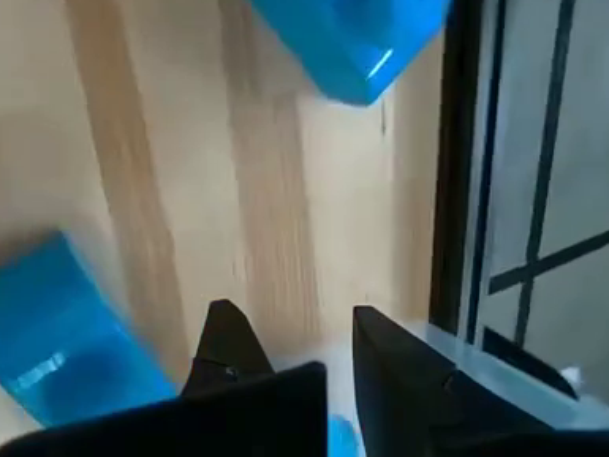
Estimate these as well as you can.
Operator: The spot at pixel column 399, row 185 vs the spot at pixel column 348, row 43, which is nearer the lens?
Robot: the spot at pixel column 348, row 43
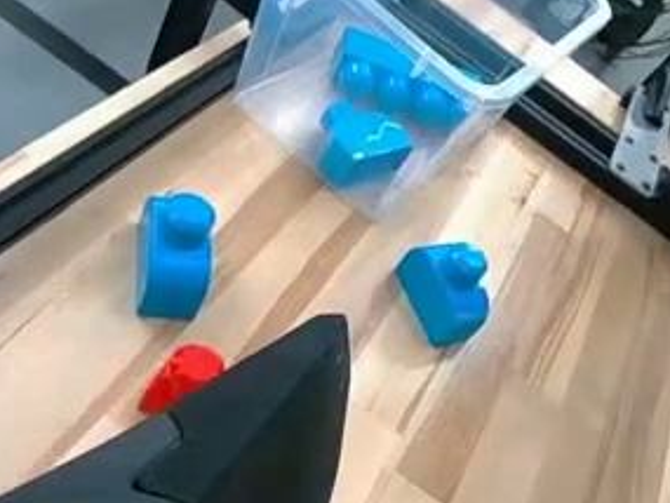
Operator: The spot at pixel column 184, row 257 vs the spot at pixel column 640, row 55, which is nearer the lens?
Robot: the spot at pixel column 184, row 257
